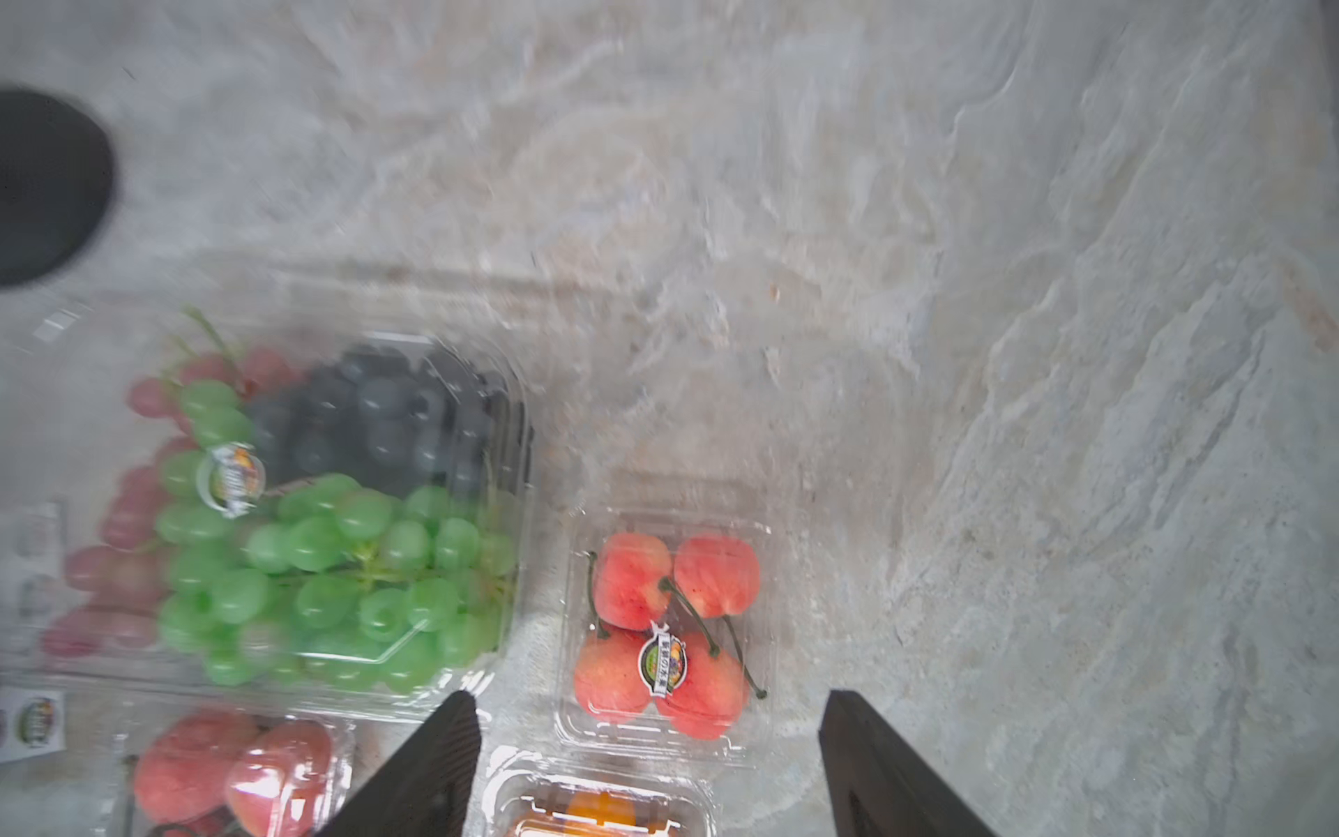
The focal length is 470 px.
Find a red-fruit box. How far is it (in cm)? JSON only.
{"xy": [662, 675], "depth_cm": 20.8}
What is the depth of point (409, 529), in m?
0.186
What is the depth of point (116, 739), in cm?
23.7
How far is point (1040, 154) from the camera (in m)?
0.296
